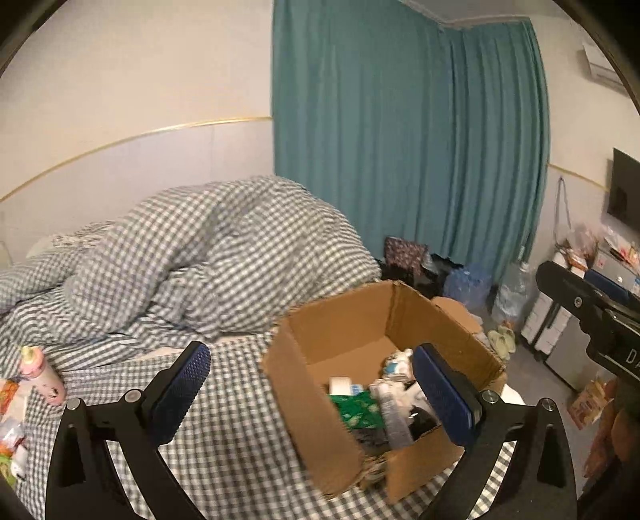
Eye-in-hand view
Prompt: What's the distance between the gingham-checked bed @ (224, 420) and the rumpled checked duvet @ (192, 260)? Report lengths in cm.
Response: About 32.8 cm.

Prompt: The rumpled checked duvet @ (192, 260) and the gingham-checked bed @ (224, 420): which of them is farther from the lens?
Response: The rumpled checked duvet, it's more distant.

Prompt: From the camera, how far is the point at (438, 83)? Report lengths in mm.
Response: 1394 mm, roughly.

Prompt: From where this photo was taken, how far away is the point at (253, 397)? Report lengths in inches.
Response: Roughly 16.0 in.

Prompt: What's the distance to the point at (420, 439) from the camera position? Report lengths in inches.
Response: Roughly 7.2 in from the viewpoint.

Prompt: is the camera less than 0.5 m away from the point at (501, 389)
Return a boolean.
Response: true

